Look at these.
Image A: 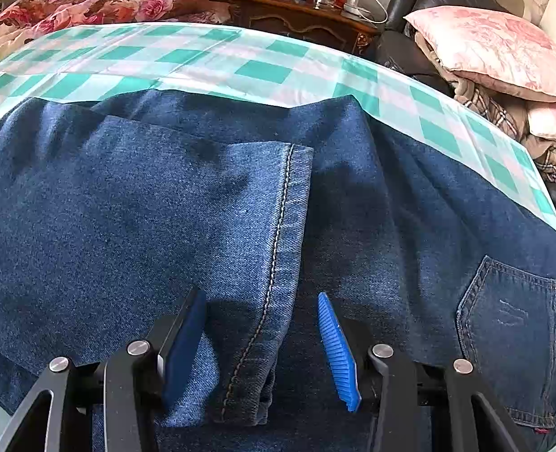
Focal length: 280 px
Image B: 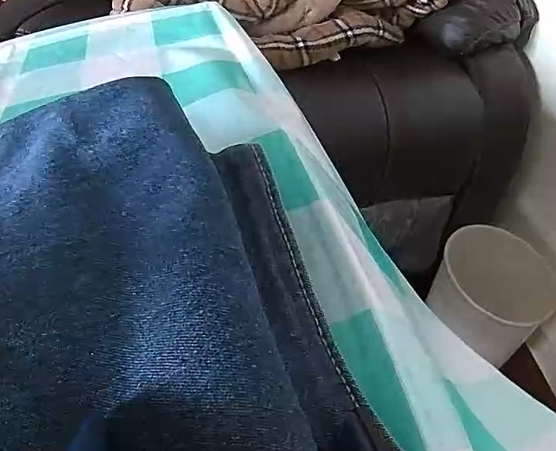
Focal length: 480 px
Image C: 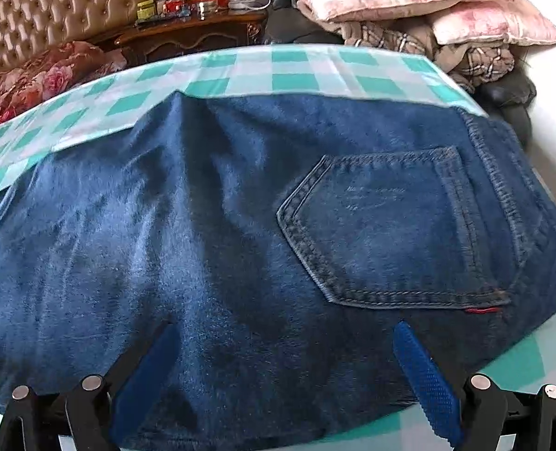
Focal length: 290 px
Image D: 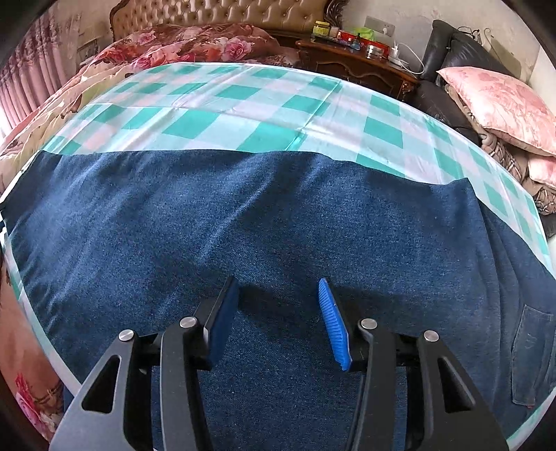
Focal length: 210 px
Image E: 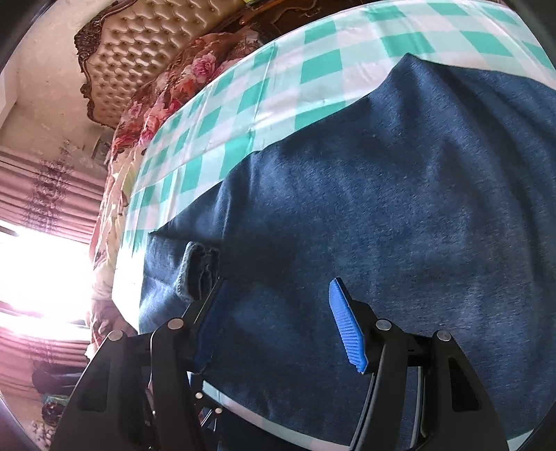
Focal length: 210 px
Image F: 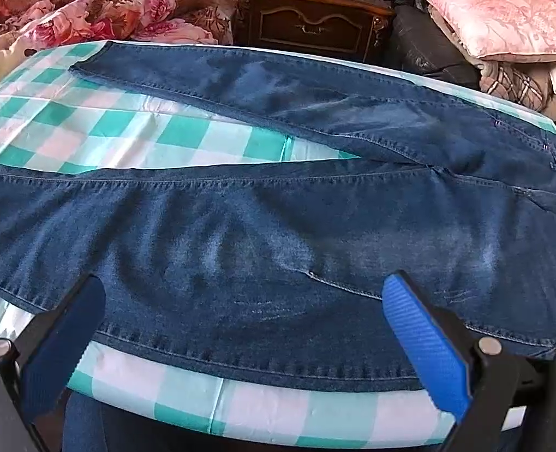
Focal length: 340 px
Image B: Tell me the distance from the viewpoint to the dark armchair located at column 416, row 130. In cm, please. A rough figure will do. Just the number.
68
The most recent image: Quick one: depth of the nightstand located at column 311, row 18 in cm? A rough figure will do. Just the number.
101
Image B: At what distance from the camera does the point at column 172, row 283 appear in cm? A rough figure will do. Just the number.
13
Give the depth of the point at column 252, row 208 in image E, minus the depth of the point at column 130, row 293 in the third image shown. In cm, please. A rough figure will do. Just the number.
6
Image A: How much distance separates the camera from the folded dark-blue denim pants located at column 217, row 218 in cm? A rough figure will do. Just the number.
14
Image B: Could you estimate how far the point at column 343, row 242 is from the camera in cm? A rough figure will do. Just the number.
19
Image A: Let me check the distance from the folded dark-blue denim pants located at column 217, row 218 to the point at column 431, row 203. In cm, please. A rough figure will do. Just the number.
15
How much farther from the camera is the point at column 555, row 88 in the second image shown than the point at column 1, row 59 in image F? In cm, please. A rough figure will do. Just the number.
21
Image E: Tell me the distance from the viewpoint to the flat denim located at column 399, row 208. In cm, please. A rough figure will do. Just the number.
12
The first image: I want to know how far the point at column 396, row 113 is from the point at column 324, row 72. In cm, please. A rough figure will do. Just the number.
11
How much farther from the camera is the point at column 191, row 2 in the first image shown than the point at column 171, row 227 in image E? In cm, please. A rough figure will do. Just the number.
49
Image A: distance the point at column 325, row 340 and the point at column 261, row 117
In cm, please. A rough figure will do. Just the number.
16
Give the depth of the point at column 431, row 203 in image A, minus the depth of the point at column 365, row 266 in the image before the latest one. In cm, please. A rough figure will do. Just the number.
5
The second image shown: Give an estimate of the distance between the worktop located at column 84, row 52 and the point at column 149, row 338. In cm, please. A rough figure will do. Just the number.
31
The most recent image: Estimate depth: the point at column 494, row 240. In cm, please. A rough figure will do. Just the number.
33
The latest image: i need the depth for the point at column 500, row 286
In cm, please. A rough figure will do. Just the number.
29
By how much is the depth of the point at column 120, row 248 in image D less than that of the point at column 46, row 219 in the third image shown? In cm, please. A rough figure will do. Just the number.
6
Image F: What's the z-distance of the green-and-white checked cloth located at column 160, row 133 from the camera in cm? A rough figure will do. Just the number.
41
